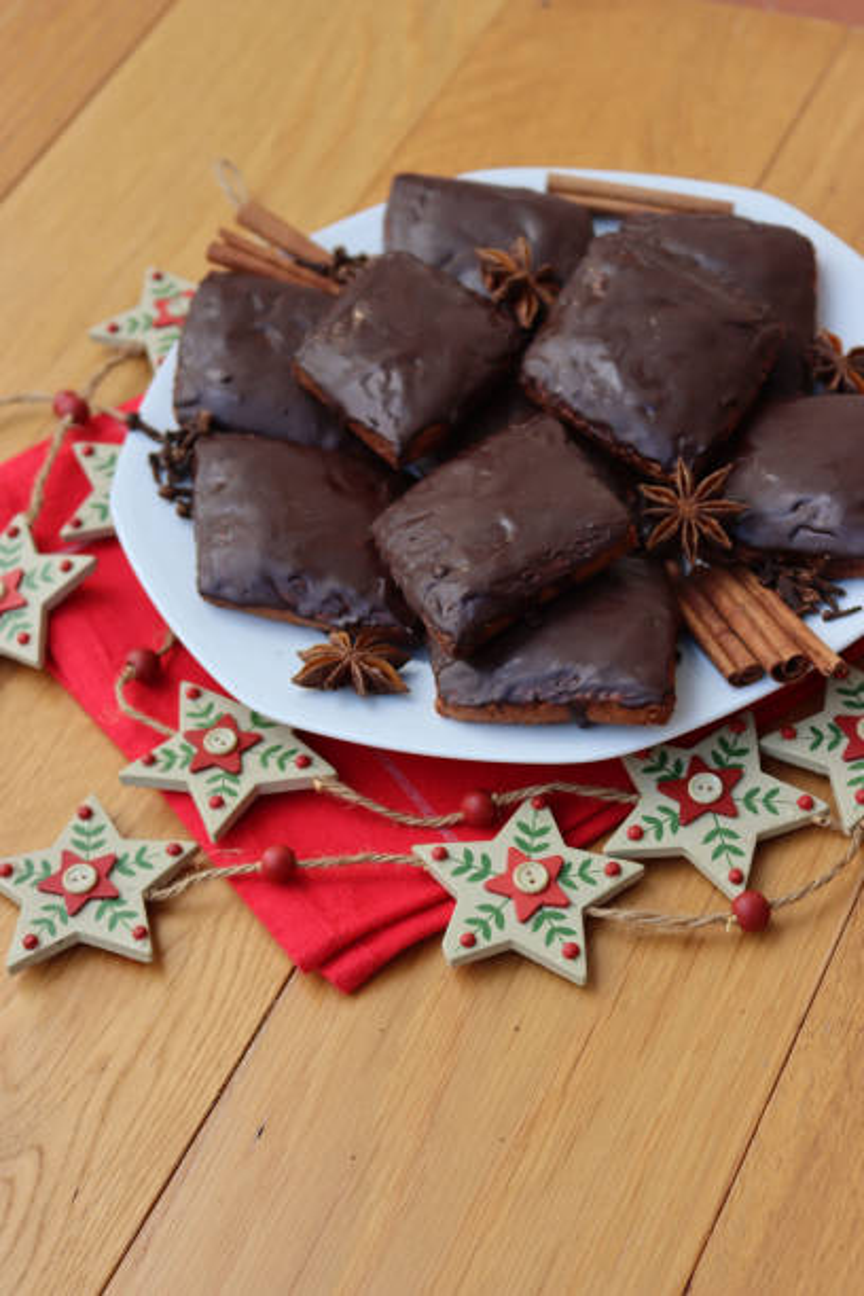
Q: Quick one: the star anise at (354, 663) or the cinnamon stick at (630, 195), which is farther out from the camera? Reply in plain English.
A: Checking the cinnamon stick at (630, 195) against the star anise at (354, 663), the farther from the camera turns out to be the cinnamon stick.
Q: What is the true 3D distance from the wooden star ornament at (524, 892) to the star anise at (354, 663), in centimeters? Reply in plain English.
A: Straight-line distance, the wooden star ornament at (524, 892) to the star anise at (354, 663): 7.5 cm.
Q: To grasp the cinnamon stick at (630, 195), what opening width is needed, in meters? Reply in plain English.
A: The span of the cinnamon stick at (630, 195) from edge to edge is 0.008 m.
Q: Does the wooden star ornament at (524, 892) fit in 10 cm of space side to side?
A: Yes
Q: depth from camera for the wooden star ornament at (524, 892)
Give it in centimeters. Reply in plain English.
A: The wooden star ornament at (524, 892) appears at a camera distance of 53.8 cm.
